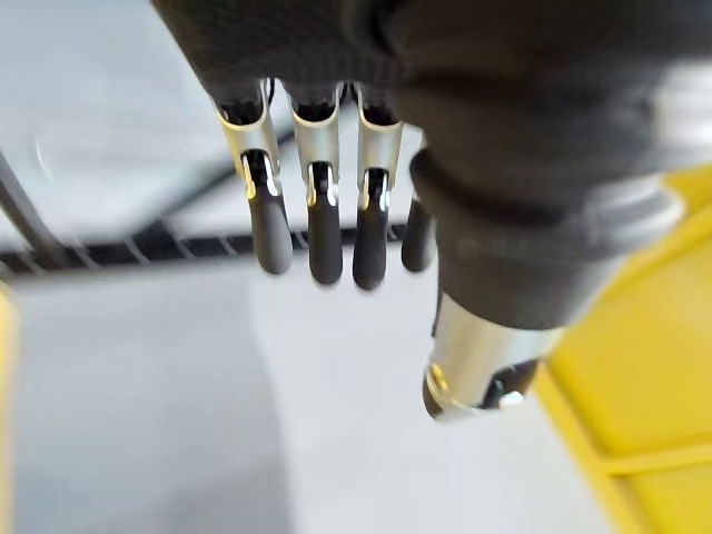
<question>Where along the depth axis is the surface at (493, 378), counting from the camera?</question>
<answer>Depth: 11.4 cm.</answer>
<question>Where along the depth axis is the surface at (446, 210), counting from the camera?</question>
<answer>Depth: 6.4 cm.</answer>
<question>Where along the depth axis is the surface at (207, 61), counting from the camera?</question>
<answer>Depth: 6.1 cm.</answer>
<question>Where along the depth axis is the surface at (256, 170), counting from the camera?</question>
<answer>Depth: 12.7 cm.</answer>
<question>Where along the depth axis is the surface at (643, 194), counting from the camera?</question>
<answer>Depth: 5.5 cm.</answer>
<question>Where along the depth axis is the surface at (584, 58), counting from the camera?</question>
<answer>Depth: 4.3 cm.</answer>
